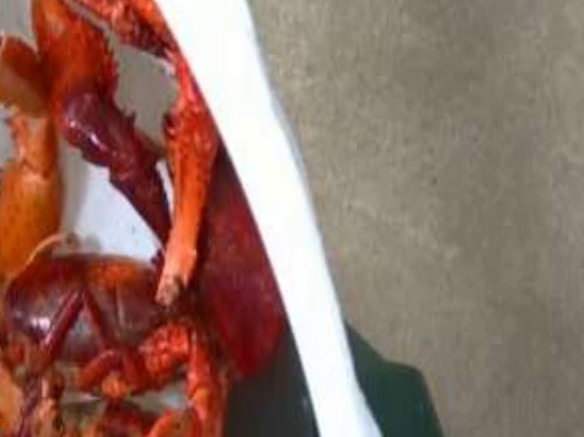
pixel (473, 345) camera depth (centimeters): 69.5
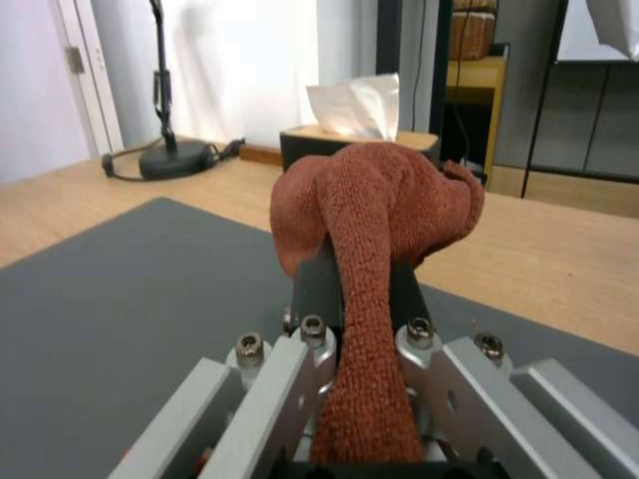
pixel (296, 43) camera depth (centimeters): 62.3
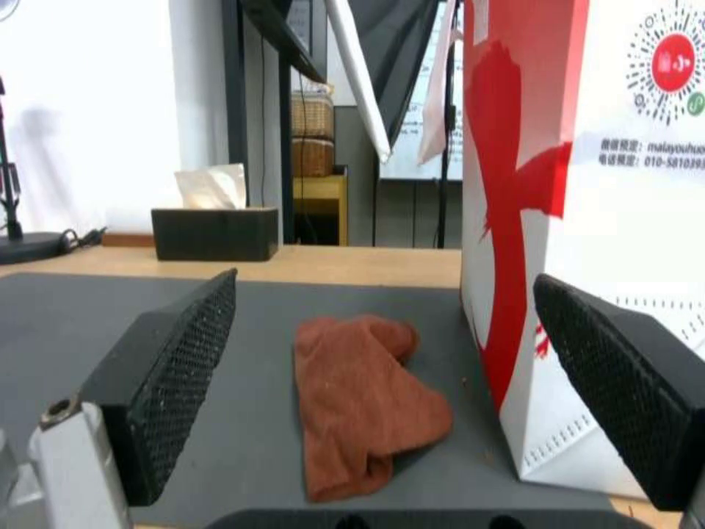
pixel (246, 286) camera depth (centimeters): 58.1
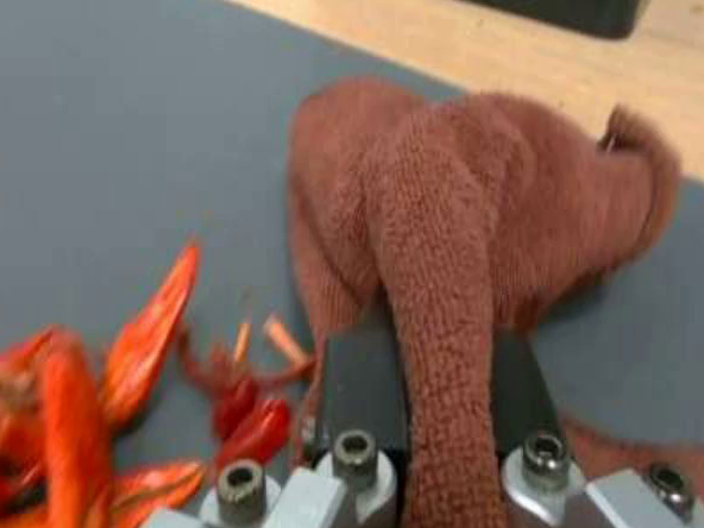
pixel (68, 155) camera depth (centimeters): 23.8
